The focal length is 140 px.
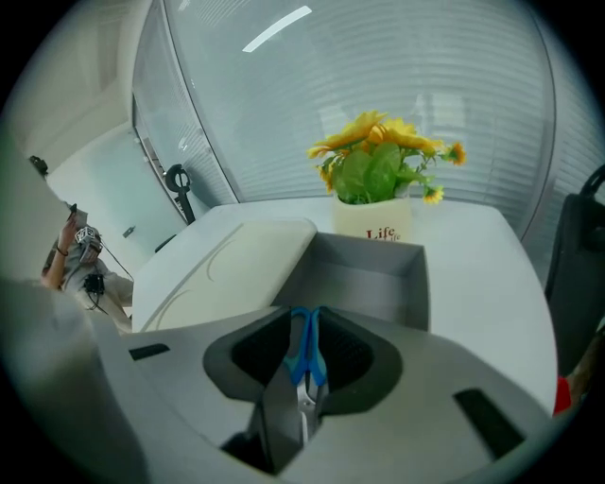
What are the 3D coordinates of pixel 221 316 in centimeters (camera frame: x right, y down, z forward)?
(-7.1, 6.7, 10.6)

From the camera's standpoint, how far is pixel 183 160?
66.5 centimetres

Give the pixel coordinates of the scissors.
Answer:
[306,354]

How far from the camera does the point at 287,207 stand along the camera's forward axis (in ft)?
1.322

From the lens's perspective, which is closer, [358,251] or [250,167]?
[358,251]

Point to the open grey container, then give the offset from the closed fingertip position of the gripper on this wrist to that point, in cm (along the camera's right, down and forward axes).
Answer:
[379,285], offset (9.6, 0.0, 4.5)

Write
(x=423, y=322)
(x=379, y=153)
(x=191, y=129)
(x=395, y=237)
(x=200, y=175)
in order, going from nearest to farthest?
(x=423, y=322), (x=379, y=153), (x=395, y=237), (x=191, y=129), (x=200, y=175)

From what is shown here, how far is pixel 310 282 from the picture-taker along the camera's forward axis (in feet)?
0.600

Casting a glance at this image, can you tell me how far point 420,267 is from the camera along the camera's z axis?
0.108 metres

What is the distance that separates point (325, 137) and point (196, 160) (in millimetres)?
720

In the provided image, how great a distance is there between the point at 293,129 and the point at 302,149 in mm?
61

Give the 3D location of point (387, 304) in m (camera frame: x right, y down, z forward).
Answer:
(0.090, 0.070, 0.132)

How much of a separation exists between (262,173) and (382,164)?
448 mm

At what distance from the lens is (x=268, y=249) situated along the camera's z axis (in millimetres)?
154

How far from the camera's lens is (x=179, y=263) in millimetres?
364

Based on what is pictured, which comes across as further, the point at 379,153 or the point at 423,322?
the point at 379,153

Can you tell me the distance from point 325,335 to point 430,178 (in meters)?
0.221

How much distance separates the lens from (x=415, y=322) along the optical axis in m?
0.089

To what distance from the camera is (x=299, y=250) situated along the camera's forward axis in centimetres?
13.9
